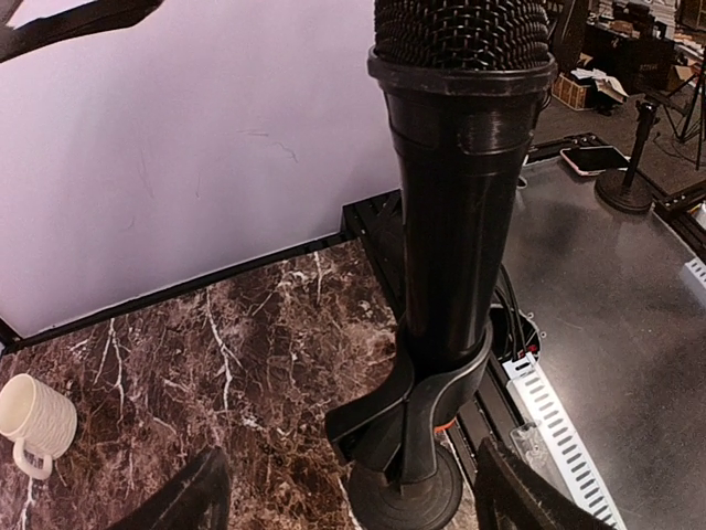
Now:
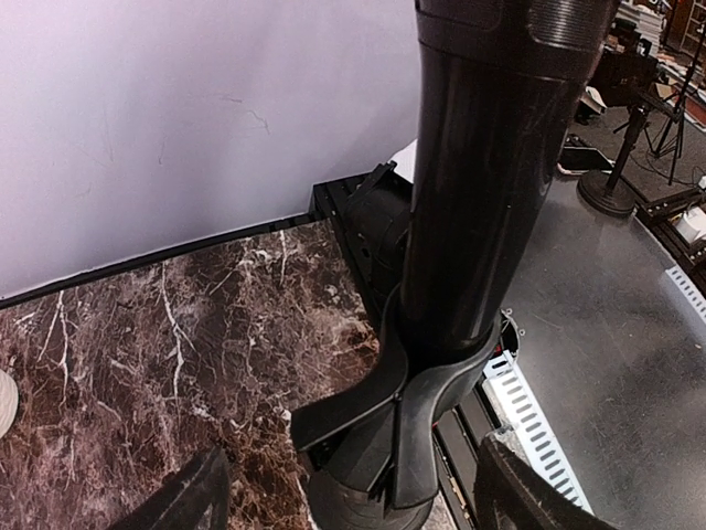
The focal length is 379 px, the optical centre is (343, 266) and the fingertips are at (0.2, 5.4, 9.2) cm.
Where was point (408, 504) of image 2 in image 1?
[413, 480]
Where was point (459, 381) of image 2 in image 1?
[457, 384]
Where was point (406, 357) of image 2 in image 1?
[413, 367]
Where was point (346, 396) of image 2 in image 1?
[366, 400]
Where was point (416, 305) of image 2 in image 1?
[417, 327]
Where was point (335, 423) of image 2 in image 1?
[357, 421]
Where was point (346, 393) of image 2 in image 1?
[366, 398]
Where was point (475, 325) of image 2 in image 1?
[468, 339]
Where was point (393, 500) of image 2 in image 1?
[401, 477]
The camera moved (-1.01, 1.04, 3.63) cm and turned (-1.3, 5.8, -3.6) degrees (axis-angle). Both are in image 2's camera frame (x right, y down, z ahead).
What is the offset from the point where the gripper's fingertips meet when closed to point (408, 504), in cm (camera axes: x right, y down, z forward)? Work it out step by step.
Same point in image 1: (413, 480)
Lens distortion: noticeable, but triangulation still works here
Corrected for the turn = (413, 480) rotated by (1.3, -5.8, 3.6) degrees = (360, 469)
Shift in x = 360 - 408 = -48 px
Pixels from centre = 360 - 343 = 17 px
Depth = (focal length * move right - pixels from centre * move ahead) / shift = (379 * (-1.01) - 17 * 3.63) / (-48) = (-382.79 - 61.71) / (-48) = -444.5 / (-48) = 9.3 cm
Right of the camera: about 1.9 cm
Down from the camera: about 6.8 cm
Offset = (right, down, depth) - fingertips = (1.9, 6.8, 9.3) - (0.2, 5.4, 9.2) = (1.7, 1.4, 0.1) cm
If I closed now, would that point be between the fingertips? maybe
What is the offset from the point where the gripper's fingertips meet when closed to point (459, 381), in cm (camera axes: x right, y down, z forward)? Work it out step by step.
Same point in image 1: (457, 384)
Lens distortion: small
Corrected for the turn = (457, 384) rotated by (1.3, -5.8, 3.6) degrees = (409, 377)
Shift in x = 409 - 459 = -50 px
Pixels from centre = 409 - 343 = 66 px
Depth = (focal length * move right - pixels from centre * move ahead) / shift = (379 * (-1.01) - 66 * 3.63) / (-50) = (-382.79 - 239.58) / (-50) = -622.37 / (-50) = 12.4 cm
Right of the camera: about 4.1 cm
Down from the camera: about 4.0 cm
Offset = (right, down, depth) - fingertips = (4.1, 4.0, 12.4) - (0.2, 5.4, 9.2) = (3.9, -1.4, 3.2) cm
If I closed now, would that point be between the fingertips? no
